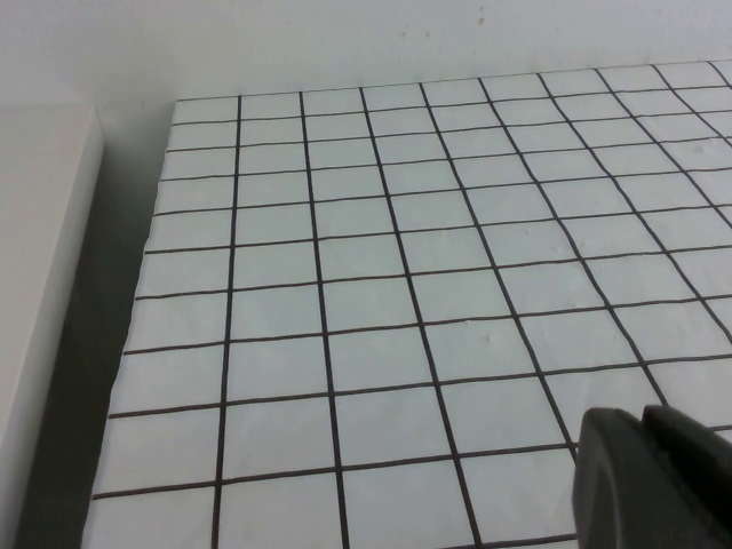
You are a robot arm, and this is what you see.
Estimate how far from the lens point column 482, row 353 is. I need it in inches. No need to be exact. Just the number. 14
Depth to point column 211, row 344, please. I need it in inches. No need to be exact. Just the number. 14
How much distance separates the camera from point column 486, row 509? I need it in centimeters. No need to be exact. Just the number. 28
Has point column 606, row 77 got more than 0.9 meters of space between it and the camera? no
